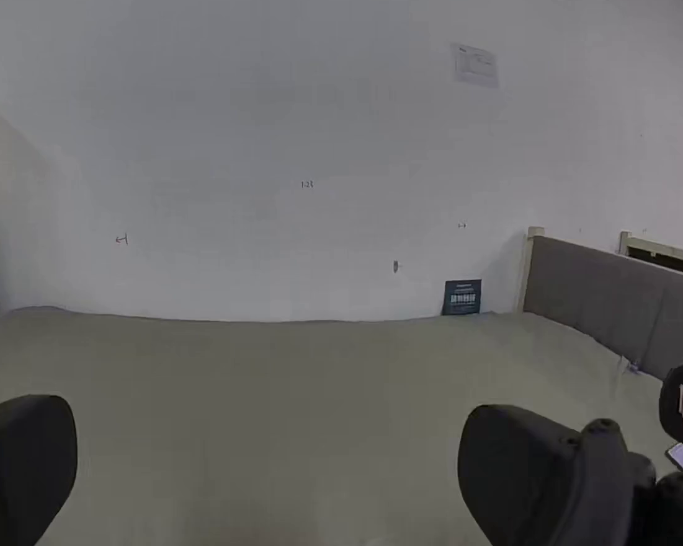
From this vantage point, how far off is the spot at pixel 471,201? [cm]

approx. 133.0cm

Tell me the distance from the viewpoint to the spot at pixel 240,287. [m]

approx. 1.187m

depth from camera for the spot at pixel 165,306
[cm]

approx. 113.7cm

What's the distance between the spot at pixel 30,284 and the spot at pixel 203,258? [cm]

approx. 73.4cm

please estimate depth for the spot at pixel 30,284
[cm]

approx. 98.2cm

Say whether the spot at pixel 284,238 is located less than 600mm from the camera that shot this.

no

